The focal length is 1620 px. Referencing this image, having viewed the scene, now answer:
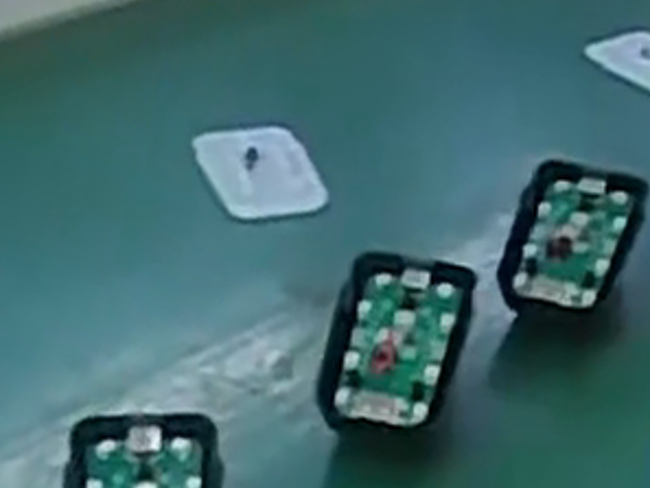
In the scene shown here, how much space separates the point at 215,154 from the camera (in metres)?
0.69

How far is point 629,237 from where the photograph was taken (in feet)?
1.99

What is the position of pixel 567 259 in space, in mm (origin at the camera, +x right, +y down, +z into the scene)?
(88, 5, 595)

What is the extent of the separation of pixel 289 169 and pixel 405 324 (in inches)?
6.41

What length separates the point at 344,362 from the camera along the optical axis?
53.3 cm

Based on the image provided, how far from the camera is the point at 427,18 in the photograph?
2.568ft

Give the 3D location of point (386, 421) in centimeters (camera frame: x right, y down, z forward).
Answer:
(1.9, 5.6, 52.0)

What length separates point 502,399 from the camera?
55.3 centimetres

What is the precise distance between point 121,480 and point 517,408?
0.15m

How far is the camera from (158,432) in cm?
47.6

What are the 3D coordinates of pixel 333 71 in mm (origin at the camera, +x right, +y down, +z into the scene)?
(4, -83, 775)

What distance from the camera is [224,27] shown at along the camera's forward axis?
0.77 meters

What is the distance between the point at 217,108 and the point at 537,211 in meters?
0.17

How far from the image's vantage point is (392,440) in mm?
521

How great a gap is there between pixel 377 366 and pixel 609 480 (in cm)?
8.7

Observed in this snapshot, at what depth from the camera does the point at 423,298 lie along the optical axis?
55.1 cm
